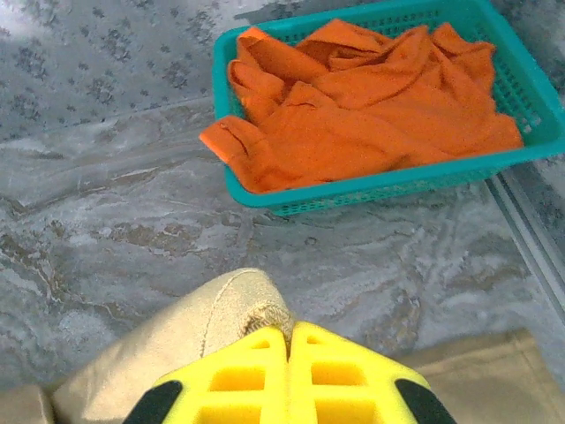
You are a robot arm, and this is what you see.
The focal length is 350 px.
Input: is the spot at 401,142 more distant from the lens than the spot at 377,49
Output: No.
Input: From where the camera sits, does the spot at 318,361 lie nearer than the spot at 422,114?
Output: Yes.
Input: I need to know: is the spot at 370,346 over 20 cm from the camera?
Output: Yes.
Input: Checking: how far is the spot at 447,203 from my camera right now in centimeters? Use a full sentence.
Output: The camera is separated from the spot at 447,203 by 42.7 cm.
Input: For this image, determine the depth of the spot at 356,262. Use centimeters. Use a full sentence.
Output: The camera is separated from the spot at 356,262 by 40.3 cm.
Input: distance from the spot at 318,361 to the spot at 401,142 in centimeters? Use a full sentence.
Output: The spot at 401,142 lies at a distance from the spot at 318,361 of about 31.6 cm.
